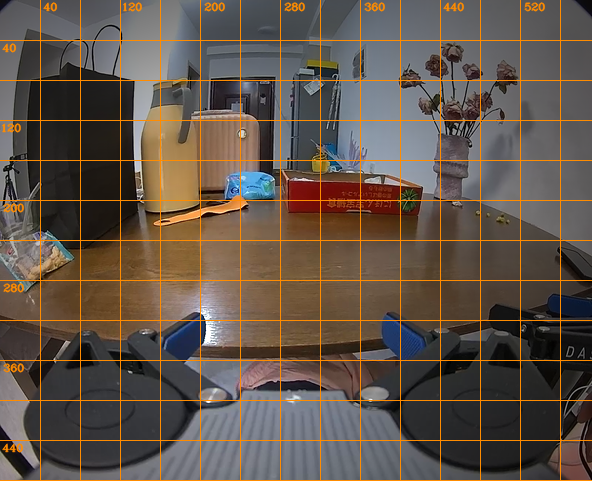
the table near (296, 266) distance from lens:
345 millimeters.
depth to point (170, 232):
454 millimeters.
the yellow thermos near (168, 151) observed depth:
529 millimeters.
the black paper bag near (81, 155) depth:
343 millimeters.
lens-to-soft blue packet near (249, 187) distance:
689 millimeters.
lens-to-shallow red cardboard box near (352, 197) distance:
588 millimeters.
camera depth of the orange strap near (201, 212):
561 millimeters.
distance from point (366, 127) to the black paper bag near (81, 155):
2312 millimeters.
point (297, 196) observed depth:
580 millimeters.
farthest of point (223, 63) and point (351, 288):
Point (223, 63).
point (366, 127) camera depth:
2227 millimeters.
